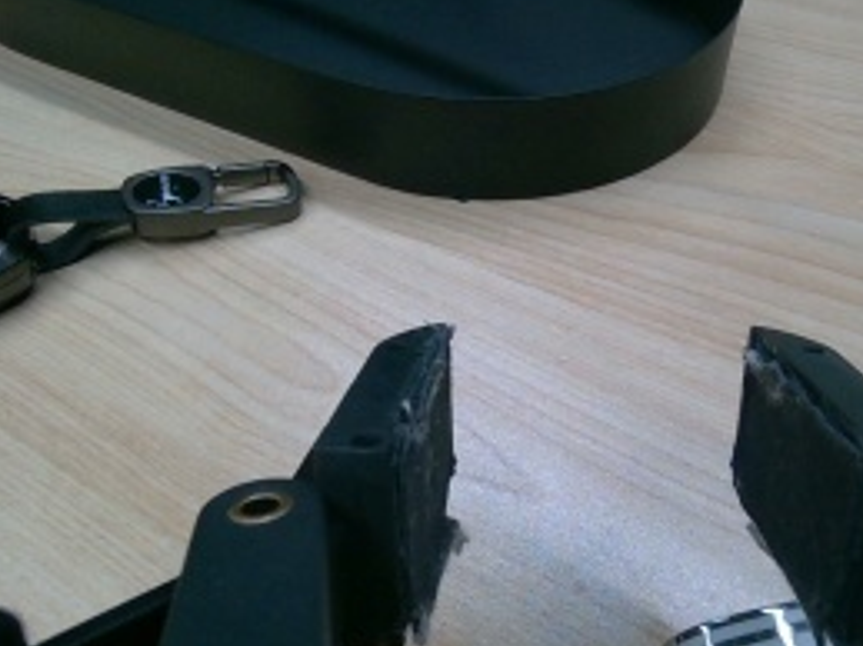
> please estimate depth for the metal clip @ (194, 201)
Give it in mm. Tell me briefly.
181mm from the camera.
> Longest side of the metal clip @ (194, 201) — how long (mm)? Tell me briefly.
Around 41mm long.
